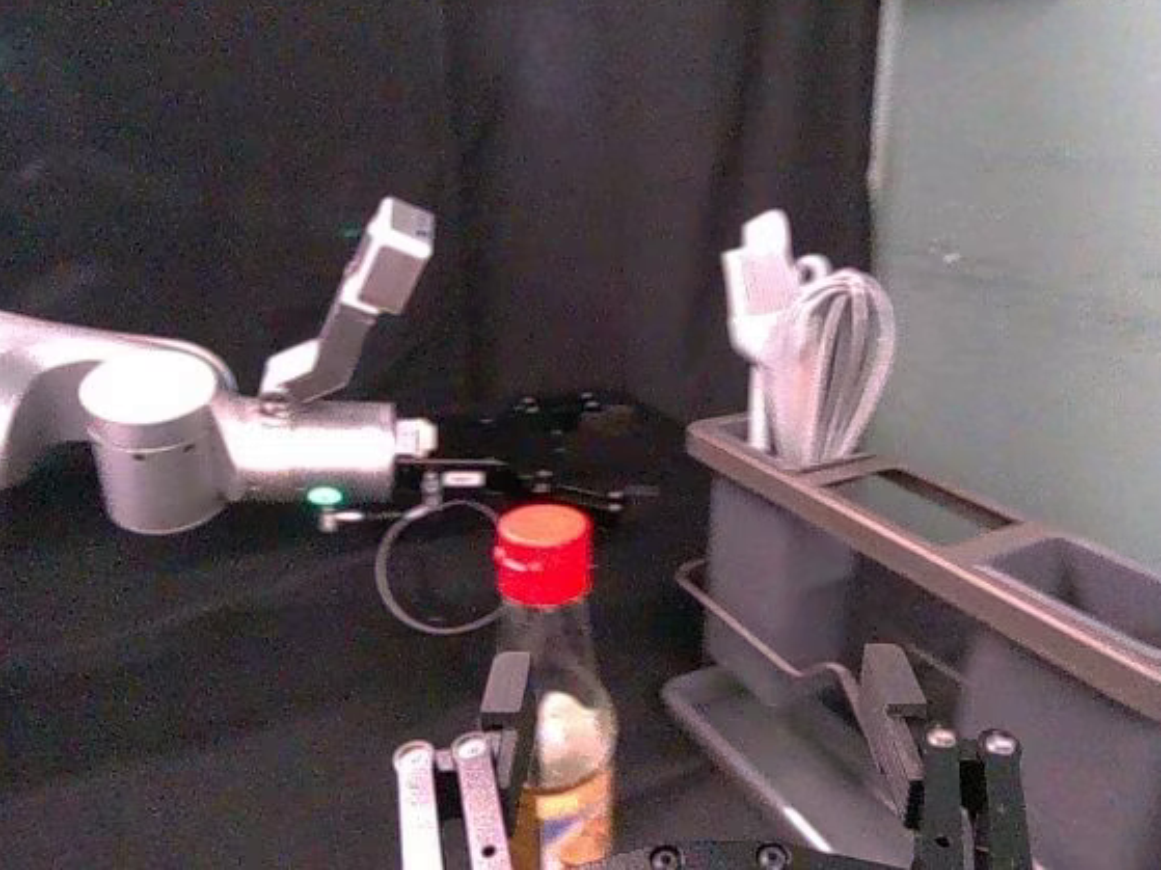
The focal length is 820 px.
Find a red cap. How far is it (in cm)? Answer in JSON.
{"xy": [545, 542], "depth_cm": 25.1}
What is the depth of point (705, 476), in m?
0.75
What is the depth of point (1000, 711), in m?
0.27
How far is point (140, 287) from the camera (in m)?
0.77
